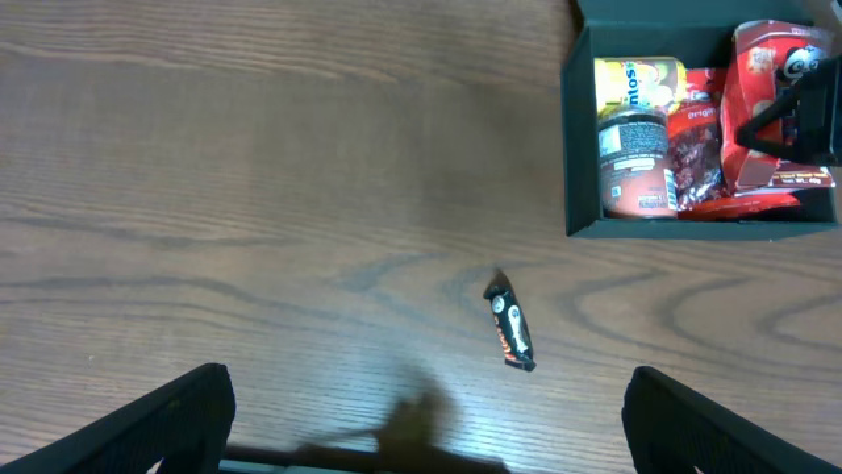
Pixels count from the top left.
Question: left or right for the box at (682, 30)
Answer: Right

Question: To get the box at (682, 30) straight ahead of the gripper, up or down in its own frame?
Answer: Up

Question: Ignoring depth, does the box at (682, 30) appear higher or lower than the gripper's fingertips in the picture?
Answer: Higher

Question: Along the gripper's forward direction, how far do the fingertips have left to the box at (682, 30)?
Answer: 13.8in

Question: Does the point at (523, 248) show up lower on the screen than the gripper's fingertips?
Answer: No

